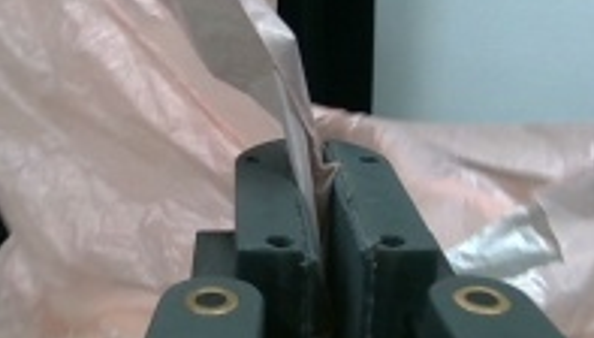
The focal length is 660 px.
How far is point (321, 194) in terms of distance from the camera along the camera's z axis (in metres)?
0.105

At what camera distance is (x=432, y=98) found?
1.865 m

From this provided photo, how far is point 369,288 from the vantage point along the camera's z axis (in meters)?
0.081

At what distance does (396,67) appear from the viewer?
191.5 cm

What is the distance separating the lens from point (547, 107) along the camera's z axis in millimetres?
1644

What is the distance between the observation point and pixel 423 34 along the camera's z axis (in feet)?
5.968

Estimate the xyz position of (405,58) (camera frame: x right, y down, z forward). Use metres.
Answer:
(0.304, -0.314, 1.886)

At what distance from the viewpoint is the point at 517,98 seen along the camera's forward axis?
1689 millimetres

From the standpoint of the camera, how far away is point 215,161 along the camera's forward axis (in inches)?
5.54

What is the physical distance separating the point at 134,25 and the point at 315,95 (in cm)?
167.1

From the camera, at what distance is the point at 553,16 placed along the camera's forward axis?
156.0 centimetres

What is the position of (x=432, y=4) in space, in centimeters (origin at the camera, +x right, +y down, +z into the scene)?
(35.8, -44.0, 177.1)

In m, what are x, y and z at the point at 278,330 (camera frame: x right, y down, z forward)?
(-0.002, 0.020, 0.081)

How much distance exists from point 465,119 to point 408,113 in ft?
0.610
